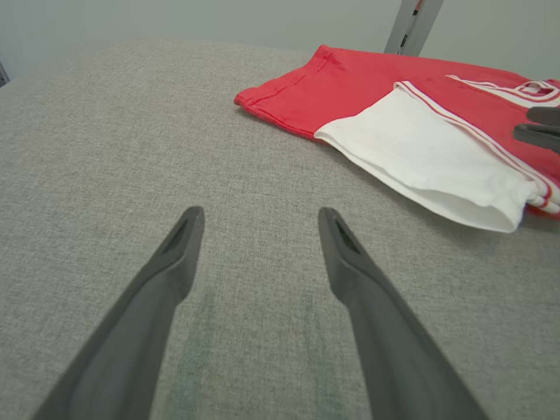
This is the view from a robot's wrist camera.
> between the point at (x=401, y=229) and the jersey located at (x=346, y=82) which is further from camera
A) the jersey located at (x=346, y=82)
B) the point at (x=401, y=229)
A) the jersey located at (x=346, y=82)
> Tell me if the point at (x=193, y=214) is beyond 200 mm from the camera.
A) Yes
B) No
B) No
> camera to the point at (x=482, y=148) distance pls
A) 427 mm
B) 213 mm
B) 213 mm
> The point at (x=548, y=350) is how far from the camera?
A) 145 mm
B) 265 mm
A) 145 mm
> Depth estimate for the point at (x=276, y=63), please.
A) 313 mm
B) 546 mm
A) 313 mm
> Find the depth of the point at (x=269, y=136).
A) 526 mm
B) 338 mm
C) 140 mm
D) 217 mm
D) 217 mm
